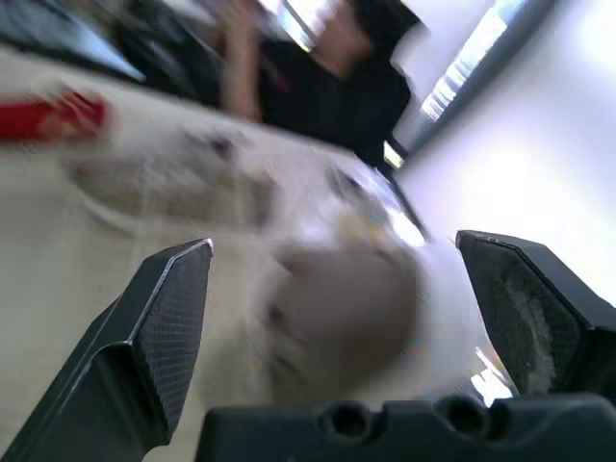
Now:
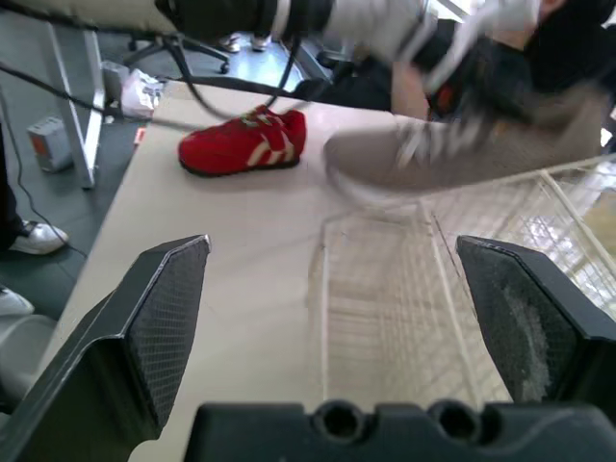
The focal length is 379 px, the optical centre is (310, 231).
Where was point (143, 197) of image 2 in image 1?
out of view
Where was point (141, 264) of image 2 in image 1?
on the gripper
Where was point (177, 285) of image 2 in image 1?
on the gripper
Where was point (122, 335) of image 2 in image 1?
on the gripper
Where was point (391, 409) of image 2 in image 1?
on the gripper
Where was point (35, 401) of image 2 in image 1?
on the gripper
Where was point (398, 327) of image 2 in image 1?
hidden
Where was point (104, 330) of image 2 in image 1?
on the gripper
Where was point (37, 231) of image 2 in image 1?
out of view
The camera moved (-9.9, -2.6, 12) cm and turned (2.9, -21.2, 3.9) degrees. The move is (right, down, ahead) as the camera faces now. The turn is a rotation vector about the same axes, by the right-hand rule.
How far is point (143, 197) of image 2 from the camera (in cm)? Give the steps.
Match in image 1: out of view, so can't triangulate
Estimated depth ≈ 41.9 cm
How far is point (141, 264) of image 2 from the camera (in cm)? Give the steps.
Match in image 1: it moves with the camera, so can't triangulate
Estimated depth ≈ 7.6 cm
